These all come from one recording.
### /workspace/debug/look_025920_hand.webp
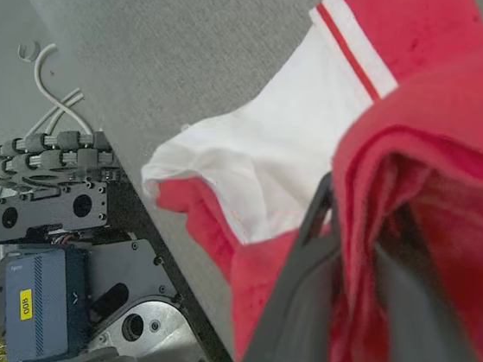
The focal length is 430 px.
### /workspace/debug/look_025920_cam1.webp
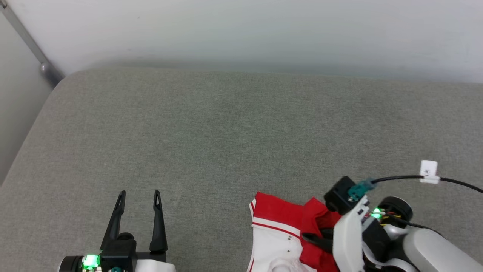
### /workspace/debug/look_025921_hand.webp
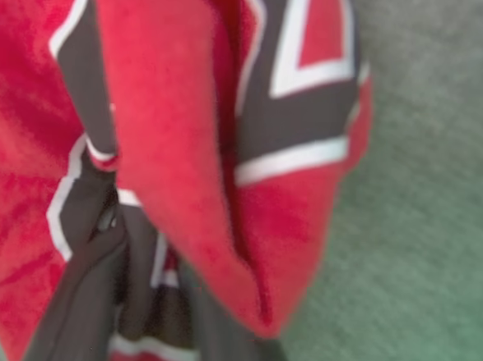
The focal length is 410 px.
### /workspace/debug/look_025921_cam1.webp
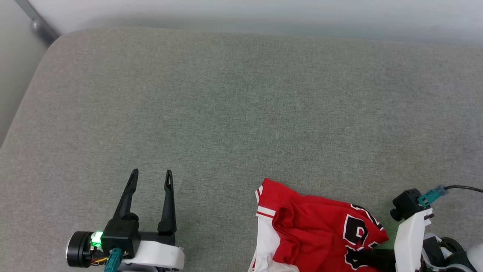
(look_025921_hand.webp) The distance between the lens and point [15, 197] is 9.9 cm.
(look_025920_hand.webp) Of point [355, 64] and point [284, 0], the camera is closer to point [355, 64].
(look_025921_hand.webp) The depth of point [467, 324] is 7.7 cm.
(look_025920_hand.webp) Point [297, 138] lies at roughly 18.4 cm from the camera.
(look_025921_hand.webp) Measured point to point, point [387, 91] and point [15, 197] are 9.0 cm apart.
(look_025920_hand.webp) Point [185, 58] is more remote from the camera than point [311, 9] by 3.8 cm.
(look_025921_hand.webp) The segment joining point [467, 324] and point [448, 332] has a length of 0.3 cm.
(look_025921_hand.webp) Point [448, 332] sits 7.9 cm from the camera.
